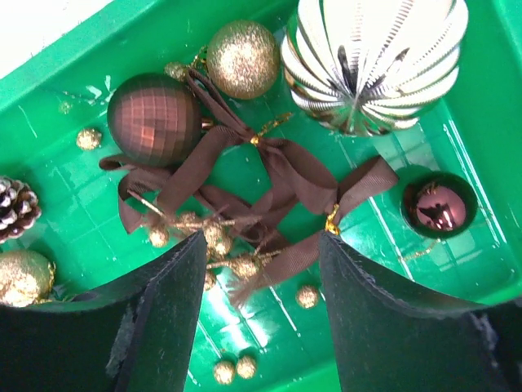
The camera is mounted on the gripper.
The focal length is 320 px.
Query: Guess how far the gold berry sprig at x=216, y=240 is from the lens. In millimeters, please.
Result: 184
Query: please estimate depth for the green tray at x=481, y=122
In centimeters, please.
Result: 16.1
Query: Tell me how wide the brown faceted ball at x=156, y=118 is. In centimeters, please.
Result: 4.5
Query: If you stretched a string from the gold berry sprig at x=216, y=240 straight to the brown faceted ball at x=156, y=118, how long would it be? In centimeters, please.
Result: 7.4
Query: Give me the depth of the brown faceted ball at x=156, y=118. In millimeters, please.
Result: 151
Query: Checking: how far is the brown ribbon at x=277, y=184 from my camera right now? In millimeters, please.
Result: 185
